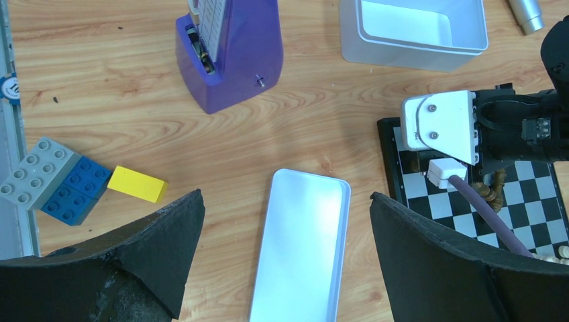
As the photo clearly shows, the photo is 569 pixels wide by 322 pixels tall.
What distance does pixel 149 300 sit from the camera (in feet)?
0.296

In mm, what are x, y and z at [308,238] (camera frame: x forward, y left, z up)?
(351, -23, -90)

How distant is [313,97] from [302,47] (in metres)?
0.072

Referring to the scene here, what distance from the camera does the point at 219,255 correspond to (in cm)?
32.9

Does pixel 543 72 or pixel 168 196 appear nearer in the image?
pixel 168 196

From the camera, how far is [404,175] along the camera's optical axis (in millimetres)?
379

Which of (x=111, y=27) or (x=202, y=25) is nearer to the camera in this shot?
(x=202, y=25)

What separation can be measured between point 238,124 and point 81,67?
0.614 ft

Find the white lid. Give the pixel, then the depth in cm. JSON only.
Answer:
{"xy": [302, 248], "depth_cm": 34.8}

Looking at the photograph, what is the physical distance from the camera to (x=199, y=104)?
1.143ft

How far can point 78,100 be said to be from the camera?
1.053 feet

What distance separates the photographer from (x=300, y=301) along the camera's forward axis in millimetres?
337

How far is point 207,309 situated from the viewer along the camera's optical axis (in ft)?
1.039

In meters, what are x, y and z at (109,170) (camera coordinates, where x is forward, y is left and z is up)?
(0.300, 0.188, -0.007)

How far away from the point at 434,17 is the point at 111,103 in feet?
1.568

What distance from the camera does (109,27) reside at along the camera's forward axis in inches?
13.43

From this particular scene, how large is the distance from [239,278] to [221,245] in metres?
0.042

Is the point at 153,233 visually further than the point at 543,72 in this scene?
No
